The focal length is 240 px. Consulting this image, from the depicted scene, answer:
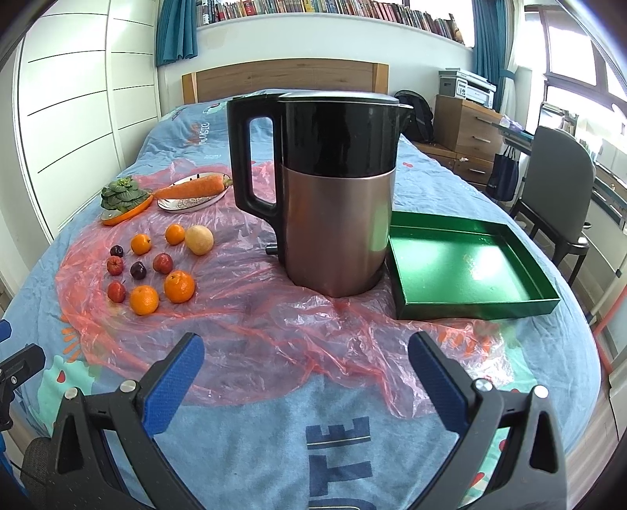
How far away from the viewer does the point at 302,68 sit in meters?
1.319

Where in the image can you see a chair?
[560,188]

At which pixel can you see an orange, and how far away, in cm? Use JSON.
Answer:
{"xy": [179, 286], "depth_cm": 29.1}

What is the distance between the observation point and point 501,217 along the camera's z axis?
18.12 inches

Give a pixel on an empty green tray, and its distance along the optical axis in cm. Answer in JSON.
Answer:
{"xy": [463, 267], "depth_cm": 33.3}

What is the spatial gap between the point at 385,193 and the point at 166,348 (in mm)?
304

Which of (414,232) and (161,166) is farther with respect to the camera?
(161,166)

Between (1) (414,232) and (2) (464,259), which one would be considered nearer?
(2) (464,259)

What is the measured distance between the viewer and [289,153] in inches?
8.90

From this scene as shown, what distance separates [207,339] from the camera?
0.814ft

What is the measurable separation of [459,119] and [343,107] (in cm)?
172.3

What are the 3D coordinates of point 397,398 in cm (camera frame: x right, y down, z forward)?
(8.7, 12.9, 19.2)

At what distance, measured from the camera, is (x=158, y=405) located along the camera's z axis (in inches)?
2.42

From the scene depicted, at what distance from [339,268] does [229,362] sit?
0.163 metres

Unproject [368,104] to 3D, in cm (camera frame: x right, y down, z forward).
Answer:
(5.4, -13.6, 17.0)

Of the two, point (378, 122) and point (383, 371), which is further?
point (383, 371)

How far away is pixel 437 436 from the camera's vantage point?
6.21 inches

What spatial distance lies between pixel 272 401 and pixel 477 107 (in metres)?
1.985

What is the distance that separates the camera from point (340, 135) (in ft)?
0.623

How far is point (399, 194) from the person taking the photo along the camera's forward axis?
52.4 cm
